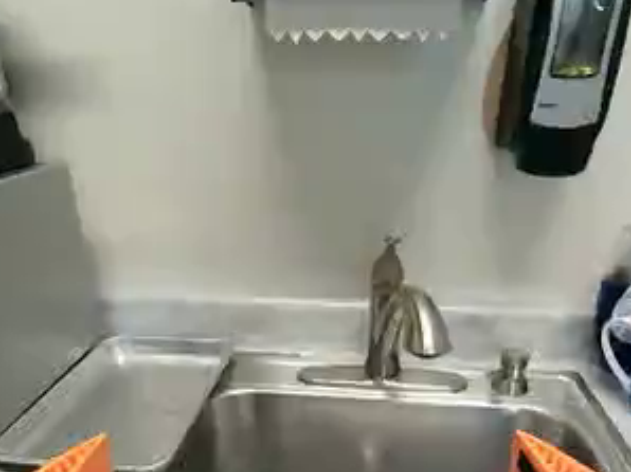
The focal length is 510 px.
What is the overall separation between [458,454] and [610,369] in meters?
0.241

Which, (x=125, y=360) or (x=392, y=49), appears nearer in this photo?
(x=392, y=49)

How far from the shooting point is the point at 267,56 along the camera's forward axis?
2.409 ft

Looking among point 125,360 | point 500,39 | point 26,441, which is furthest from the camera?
point 125,360

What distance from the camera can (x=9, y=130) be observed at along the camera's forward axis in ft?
2.199

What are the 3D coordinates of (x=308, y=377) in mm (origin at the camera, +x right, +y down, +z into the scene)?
(-12, 218, 746)

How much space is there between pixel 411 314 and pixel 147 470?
358mm

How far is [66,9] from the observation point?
0.741 metres

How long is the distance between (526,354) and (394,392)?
192mm

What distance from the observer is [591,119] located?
0.631 m

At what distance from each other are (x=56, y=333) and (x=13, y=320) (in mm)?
93

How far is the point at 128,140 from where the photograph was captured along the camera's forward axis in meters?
0.783

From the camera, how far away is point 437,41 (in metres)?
0.710

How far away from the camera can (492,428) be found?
0.672 m

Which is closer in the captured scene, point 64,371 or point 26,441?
point 26,441

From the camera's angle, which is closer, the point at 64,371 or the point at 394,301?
the point at 394,301

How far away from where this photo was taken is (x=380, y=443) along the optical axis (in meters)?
0.698

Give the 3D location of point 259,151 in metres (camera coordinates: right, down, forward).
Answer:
(-0.084, -0.119, 0.770)

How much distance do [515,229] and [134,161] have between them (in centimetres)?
58.3

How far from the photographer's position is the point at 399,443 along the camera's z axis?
0.695 meters

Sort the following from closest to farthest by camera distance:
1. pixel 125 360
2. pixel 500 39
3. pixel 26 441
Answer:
pixel 26 441
pixel 500 39
pixel 125 360

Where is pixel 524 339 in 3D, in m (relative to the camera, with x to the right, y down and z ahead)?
(0.327, 0.164, 0.779)

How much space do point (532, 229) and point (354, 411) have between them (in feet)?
1.236
